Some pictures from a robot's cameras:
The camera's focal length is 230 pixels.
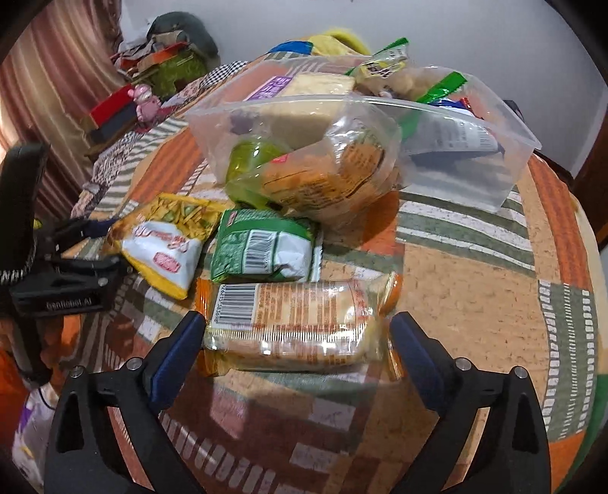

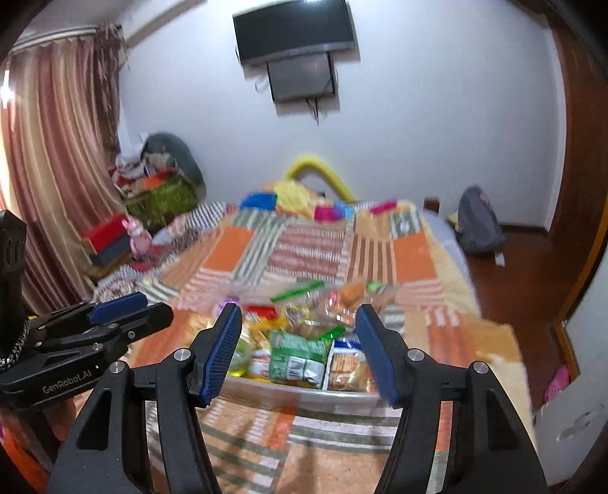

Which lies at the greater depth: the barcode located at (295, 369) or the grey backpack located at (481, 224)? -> grey backpack
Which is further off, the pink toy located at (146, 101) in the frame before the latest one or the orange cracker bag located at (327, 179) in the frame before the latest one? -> pink toy
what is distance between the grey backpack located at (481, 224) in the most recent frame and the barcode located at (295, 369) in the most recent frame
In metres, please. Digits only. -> 1.512
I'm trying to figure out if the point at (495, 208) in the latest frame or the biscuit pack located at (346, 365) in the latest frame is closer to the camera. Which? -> biscuit pack located at (346, 365) in the latest frame
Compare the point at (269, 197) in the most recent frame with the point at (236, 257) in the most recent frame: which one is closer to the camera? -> point at (236, 257) in the most recent frame
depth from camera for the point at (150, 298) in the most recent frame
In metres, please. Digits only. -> 0.541
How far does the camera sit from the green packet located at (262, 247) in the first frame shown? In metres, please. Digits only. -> 0.119
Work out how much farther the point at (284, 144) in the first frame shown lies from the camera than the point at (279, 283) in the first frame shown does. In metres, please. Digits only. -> 0.037
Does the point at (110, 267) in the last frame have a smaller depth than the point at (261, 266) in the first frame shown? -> No
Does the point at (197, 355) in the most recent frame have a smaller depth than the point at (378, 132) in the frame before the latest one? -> Yes
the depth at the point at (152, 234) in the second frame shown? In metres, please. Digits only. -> 1.567
